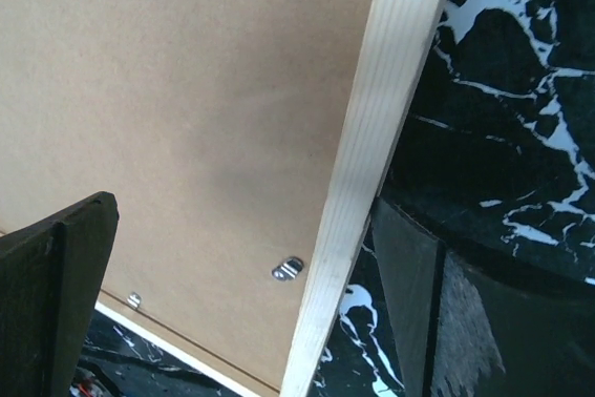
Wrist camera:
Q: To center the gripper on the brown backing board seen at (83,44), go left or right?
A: Easy: left.
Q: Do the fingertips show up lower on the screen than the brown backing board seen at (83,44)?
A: Yes.
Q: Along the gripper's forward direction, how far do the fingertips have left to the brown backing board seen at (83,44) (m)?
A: About 0.072 metres.
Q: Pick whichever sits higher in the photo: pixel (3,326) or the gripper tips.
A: The gripper tips are higher in the photo.
